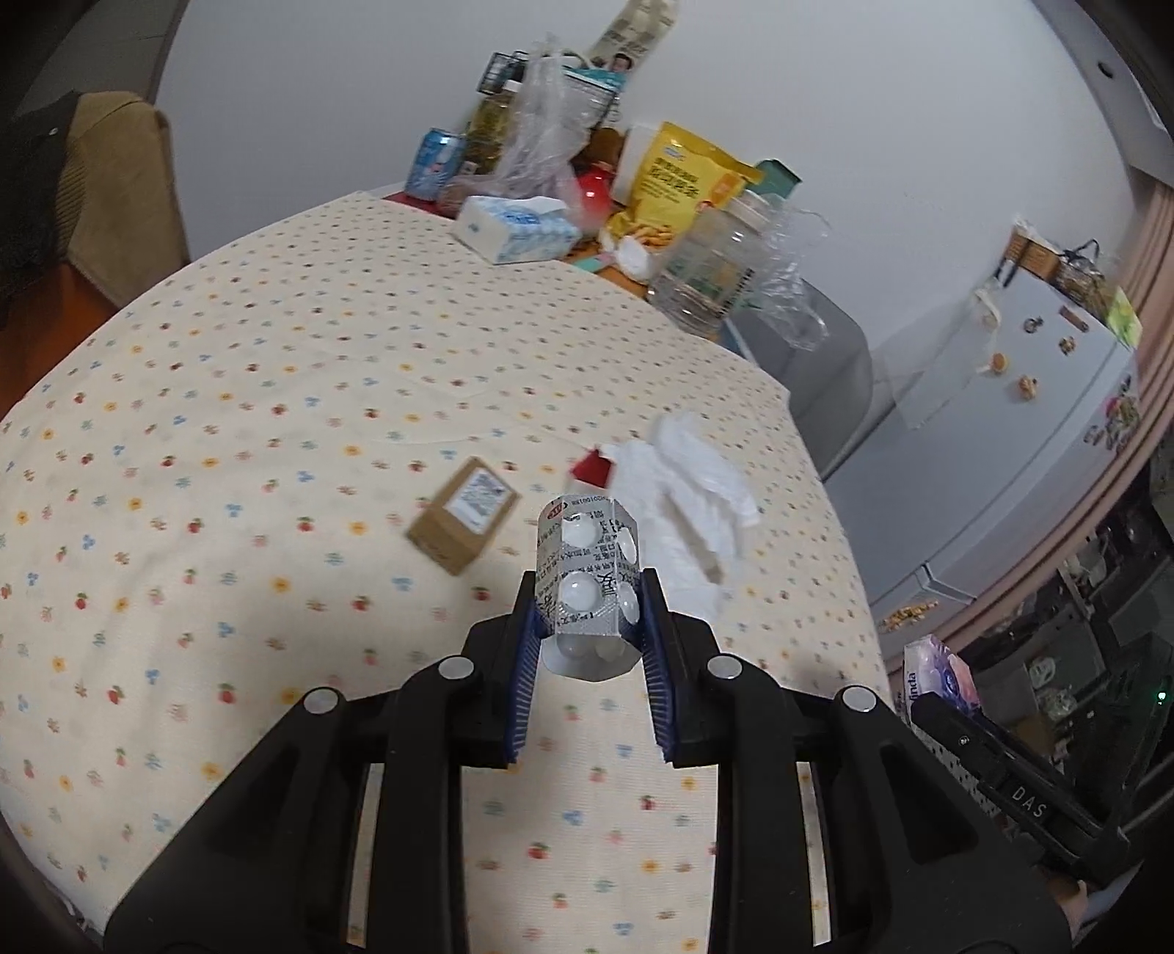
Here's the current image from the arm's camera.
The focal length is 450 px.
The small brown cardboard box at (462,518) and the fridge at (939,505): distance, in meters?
1.261 m.
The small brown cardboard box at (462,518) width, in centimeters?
3.1 cm.
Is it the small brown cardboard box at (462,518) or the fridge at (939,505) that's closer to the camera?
The small brown cardboard box.
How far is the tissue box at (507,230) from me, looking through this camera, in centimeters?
44.9 cm.
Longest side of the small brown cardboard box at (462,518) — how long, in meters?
0.051 m.
